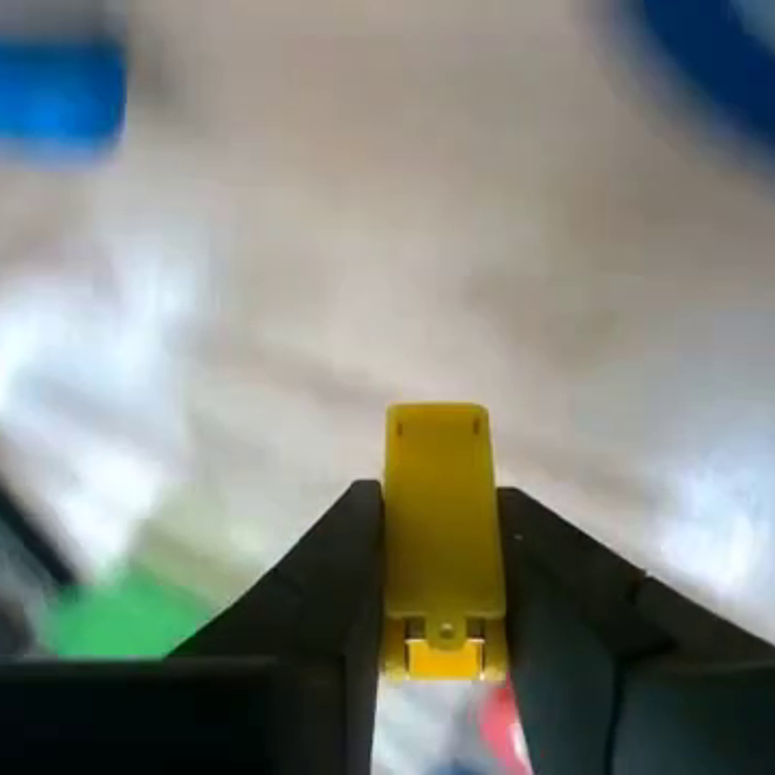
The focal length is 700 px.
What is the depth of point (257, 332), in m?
0.161
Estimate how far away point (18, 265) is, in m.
0.213
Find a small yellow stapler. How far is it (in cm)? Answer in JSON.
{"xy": [442, 517], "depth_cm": 9.3}
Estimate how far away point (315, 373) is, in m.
0.159
